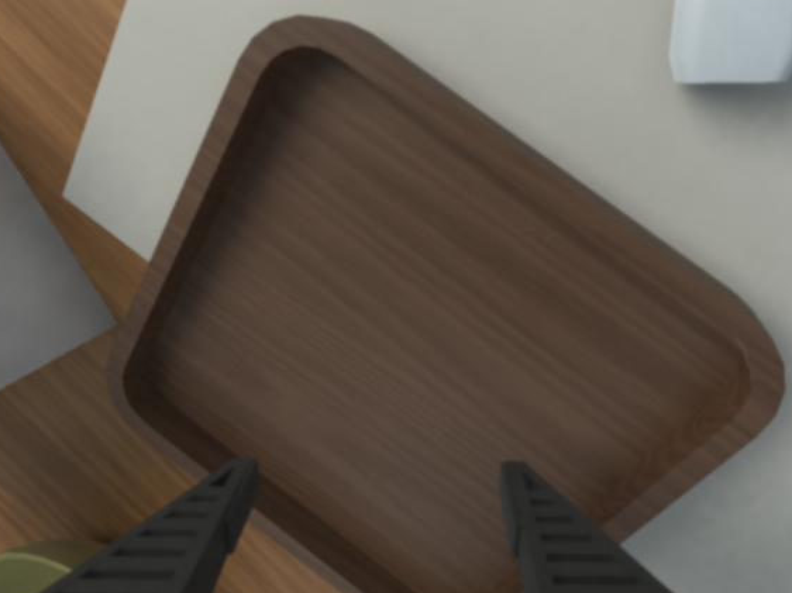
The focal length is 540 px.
[INFO] the tray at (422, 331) forward distance from tips along the gripper's pointing direction: 4.6 cm.
[INFO] gripper centering move for the tray: 1.0 cm to the right and 1.7 cm up.
[INFO] TCP lateral offset to the point at (770, 276): 10.2 cm to the right.
[INFO] Cam view up-or-down from the gripper axis for the point at (502, 268): Up.
[INFO] the point at (502, 268) left-right relation to gripper: Right.
